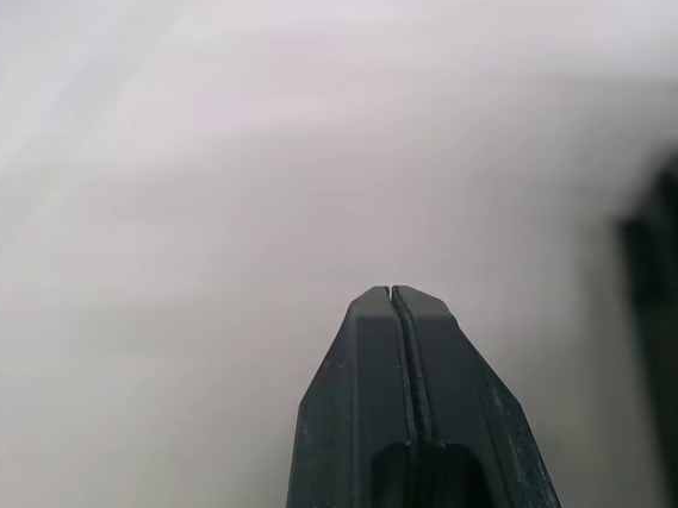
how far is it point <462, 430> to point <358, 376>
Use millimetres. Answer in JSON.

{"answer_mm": 15}

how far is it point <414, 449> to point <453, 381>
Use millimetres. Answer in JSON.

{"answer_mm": 11}

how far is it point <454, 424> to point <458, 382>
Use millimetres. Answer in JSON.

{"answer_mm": 7}

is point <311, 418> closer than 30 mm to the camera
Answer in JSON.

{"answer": false}

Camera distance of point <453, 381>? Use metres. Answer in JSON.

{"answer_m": 0.064}

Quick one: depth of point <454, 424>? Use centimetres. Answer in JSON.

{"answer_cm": 5.8}

